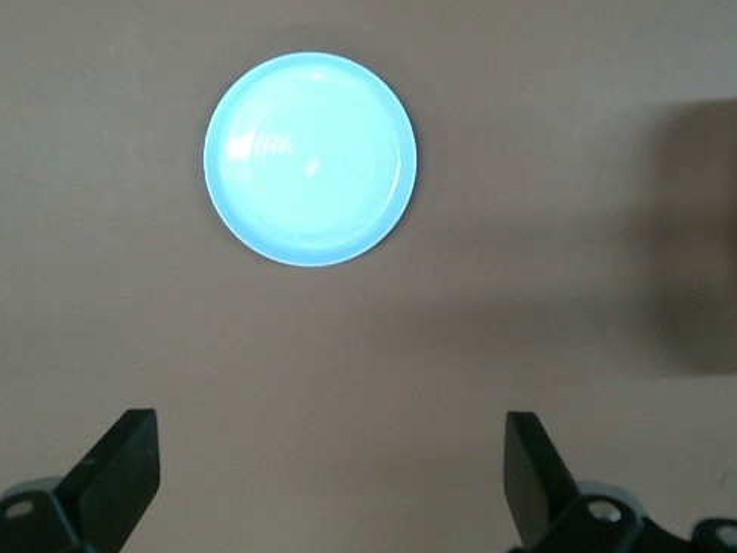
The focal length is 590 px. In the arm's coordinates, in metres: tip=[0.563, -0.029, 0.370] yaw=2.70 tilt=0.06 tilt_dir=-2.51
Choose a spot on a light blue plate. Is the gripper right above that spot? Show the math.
Light blue plate: pixel (309, 160)
Where the gripper would land: (346, 274)
Offset right in the image: about -0.032 m
Offset up in the image: about 0.104 m
Image right, in the arm's axes = (cos(yaw), sin(yaw)) = (cos(2.70), sin(2.70)) = (-0.904, 0.427)
Image up, in the arm's axes = (-sin(yaw), cos(yaw)) = (-0.427, -0.904)
Move = offset right * image right + offset up * image up = -0.032 * (-0.904, 0.427) + 0.104 * (-0.427, -0.904) = (-0.015, -0.108) m
Goal = tip + move = (0.563, -0.029) + (-0.015, -0.108) = (0.548, -0.137) m
Length of the move = sqrt((-0.015)^2 + (-0.108)^2) = 0.109 m
Lined up (within 0.02 m)? 0.109 >= 0.02, so no
